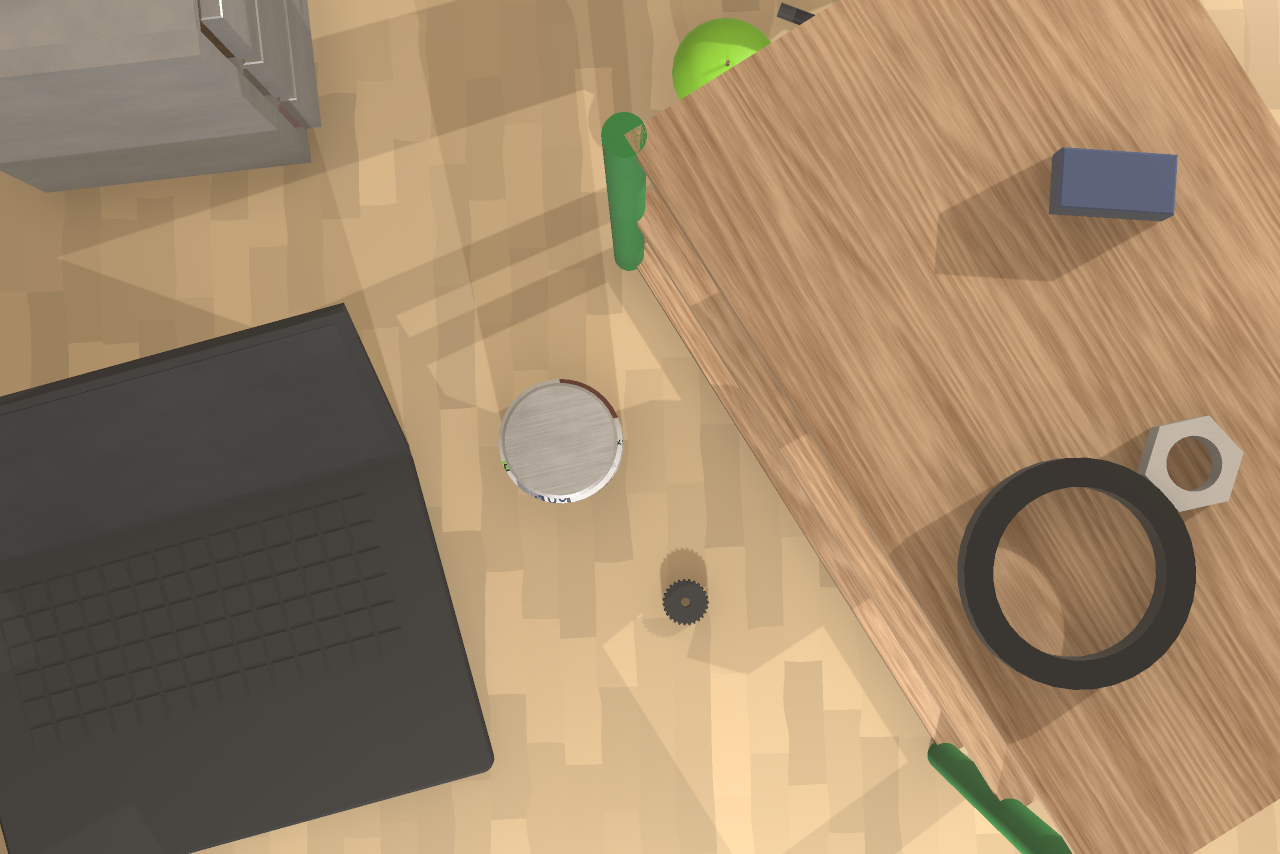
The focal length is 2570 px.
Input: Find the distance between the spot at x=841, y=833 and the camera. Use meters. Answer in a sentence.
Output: From the viewpoint of this photo, the spot at x=841, y=833 is 1.77 metres away.
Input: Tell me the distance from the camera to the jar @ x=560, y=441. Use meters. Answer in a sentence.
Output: The jar @ x=560, y=441 lies at roughly 1.64 metres from the camera.
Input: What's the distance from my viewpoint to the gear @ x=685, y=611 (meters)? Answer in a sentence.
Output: The picture puts the gear @ x=685, y=611 at a depth of 1.76 metres.
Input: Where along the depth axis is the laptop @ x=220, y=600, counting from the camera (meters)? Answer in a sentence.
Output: Along the camera's viewing axis, the laptop @ x=220, y=600 is 1.76 metres out.
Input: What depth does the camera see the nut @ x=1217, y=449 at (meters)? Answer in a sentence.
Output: The distance from the camera to the nut @ x=1217, y=449 is 1.13 metres.
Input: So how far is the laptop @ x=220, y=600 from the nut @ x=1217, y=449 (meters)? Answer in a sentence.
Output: Taking depth into account, the laptop @ x=220, y=600 and the nut @ x=1217, y=449 are 0.84 metres apart.
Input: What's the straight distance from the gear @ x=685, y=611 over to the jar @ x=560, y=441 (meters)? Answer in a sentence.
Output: The straight-line distance between the gear @ x=685, y=611 and the jar @ x=560, y=441 is 0.19 metres.
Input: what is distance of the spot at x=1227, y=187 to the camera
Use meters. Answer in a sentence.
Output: The spot at x=1227, y=187 is at a depth of 1.15 metres.
